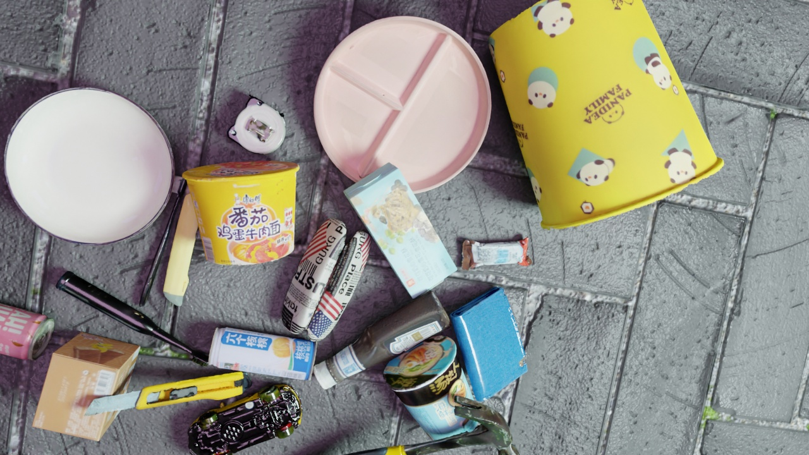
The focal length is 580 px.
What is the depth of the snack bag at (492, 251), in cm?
82.9
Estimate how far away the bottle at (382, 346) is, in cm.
79.1
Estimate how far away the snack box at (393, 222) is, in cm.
77.3
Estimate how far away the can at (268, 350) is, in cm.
77.4
